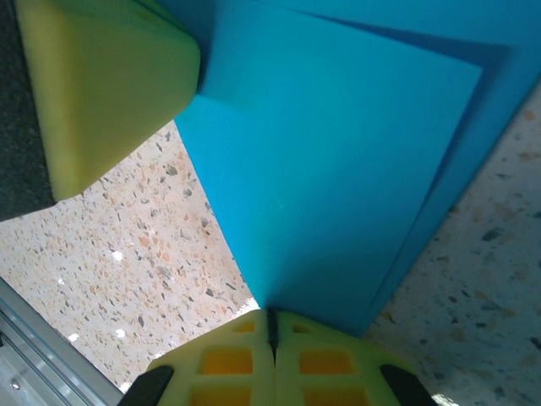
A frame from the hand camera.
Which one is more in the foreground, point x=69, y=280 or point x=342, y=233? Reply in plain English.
Closer: point x=342, y=233
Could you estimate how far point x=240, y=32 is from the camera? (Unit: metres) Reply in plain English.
Maybe 0.069 m.
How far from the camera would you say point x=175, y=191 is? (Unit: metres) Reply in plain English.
Point x=175, y=191 sits about 0.098 m away.
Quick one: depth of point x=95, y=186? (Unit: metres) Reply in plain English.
Approximately 0.120 m.
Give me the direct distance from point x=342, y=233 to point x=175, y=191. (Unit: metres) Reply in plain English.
~0.052 m
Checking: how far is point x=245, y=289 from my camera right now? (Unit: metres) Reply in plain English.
It's roughly 0.096 m from the lens.
